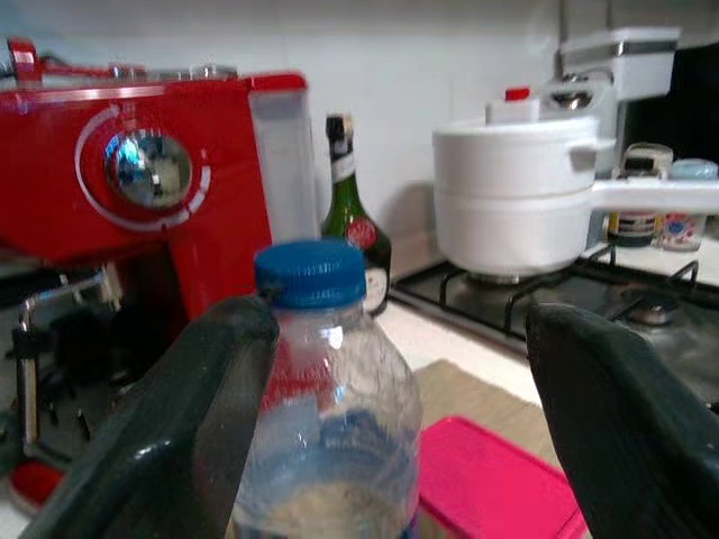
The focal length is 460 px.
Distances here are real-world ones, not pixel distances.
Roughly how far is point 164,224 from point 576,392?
0.27m

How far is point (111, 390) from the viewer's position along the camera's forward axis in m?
0.37

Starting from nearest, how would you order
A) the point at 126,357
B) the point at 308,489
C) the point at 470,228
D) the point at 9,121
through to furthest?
the point at 308,489 < the point at 9,121 < the point at 126,357 < the point at 470,228

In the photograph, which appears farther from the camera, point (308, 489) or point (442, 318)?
point (442, 318)

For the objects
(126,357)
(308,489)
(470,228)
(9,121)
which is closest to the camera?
(308,489)

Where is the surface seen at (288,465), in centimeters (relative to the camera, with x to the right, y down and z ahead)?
(-1.9, 5.0, 12.0)

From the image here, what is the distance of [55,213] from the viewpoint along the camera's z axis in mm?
248

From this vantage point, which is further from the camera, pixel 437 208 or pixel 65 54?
pixel 437 208

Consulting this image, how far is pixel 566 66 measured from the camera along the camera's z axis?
0.82m

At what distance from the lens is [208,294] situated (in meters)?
0.32

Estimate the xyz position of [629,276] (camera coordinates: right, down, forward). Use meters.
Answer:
(0.341, 0.003, 0.577)

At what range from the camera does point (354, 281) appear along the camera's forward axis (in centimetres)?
12.3

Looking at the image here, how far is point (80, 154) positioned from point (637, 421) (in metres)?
0.28

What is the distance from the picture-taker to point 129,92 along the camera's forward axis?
257 millimetres

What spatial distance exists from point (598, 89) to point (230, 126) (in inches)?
22.04

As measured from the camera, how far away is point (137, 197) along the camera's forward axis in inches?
10.40

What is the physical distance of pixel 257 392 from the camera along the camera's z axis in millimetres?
86

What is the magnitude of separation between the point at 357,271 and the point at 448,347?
0.38m

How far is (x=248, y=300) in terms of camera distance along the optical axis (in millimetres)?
91

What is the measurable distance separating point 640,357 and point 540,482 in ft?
0.65

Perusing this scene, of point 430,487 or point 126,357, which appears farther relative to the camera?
point 126,357

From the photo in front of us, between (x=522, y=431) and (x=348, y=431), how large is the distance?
0.917 feet

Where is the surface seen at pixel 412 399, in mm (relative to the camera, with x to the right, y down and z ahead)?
(16, 39, 141)
